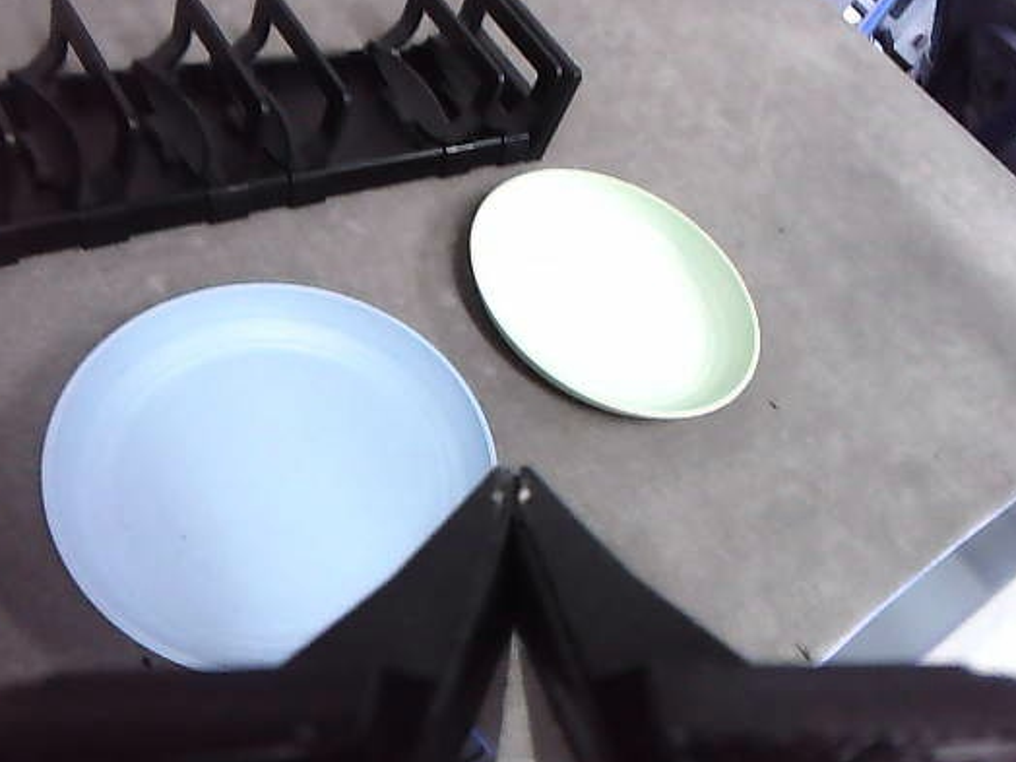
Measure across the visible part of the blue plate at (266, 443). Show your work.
Physical size ≈ 19.1 cm
Edge pixels: (97, 607), (388, 316)
Size in pixels = √((388 - 97)² + (607 - 316)²) = 412 px
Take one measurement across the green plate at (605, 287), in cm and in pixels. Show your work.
Physical size ≈ 19.7 cm
Edge pixels: (482, 207), (745, 382)
Size in pixels = √((745 - 482)² + (382 - 207)²) = 316 px
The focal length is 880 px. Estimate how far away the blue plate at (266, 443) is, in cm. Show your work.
Depth = focal length × physical size / size in pixels = 880 × 19.1 / 412 = 40.8 cm
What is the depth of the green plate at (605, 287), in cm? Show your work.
Depth = focal length × physical size / size in pixels = 880 × 19.7 / 316 = 54.9 cm
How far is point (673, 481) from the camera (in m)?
0.50
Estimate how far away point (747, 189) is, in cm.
71.1
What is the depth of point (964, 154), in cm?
89.3
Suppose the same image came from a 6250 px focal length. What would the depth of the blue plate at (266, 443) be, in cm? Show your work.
Depth = focal length × physical size / size in pixels = 6250 × 19.1 / 412 = 289.7 cm
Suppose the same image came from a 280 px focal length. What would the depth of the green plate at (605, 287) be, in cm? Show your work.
Depth = focal length × physical size / size in pixels = 280 × 19.7 / 316 = 17.5 cm
